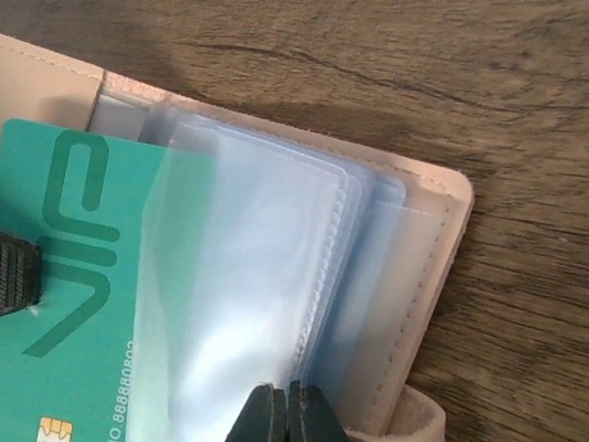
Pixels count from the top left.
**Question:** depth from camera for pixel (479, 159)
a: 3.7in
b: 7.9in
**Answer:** a

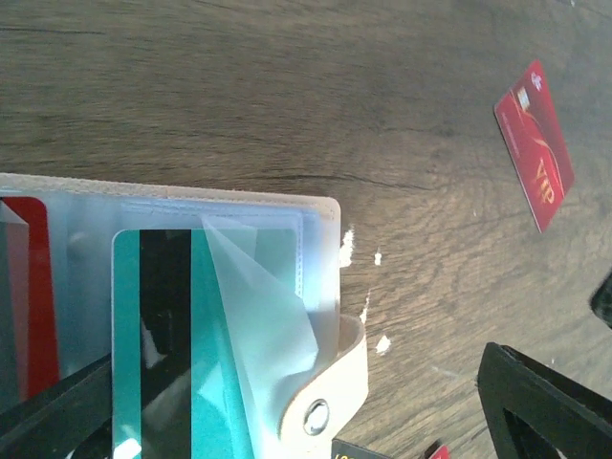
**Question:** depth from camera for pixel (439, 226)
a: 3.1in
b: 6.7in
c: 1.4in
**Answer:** b

